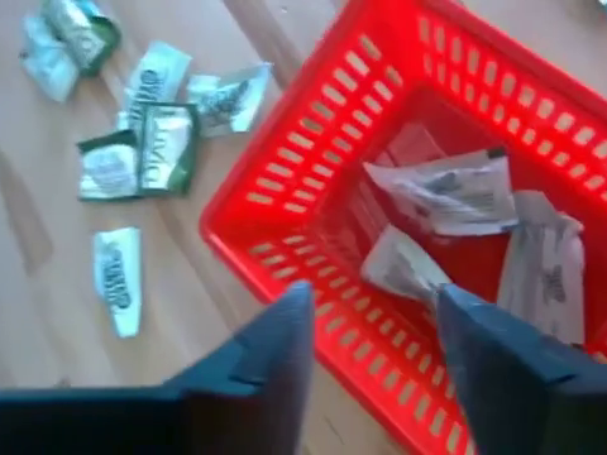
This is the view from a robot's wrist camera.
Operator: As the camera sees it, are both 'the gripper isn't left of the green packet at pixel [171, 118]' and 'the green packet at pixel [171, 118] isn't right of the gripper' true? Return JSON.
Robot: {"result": "yes"}
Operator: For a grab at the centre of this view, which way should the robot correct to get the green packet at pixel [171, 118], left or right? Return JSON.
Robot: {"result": "left"}
